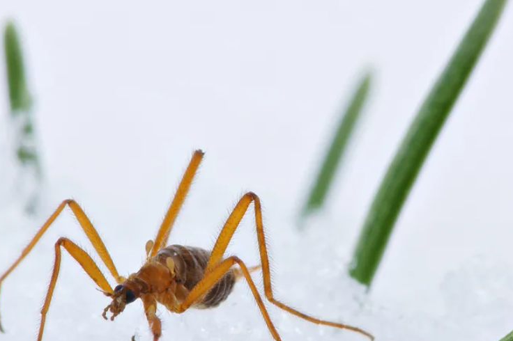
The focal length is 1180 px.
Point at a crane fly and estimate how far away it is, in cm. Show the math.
Pixel: (171, 275)
Edges: (15, 262), (372, 337)
Span in the image = sqrt((372 - 15)^2 + (337 - 262)^2) = 365 px
Physical span: about 1.2 cm
Depth = focal length * physical span / span in the image = 1180 * 1.2 / 365 = 3.9 cm
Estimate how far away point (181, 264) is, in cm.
4.1
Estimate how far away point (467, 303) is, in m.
0.042
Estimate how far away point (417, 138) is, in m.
0.038
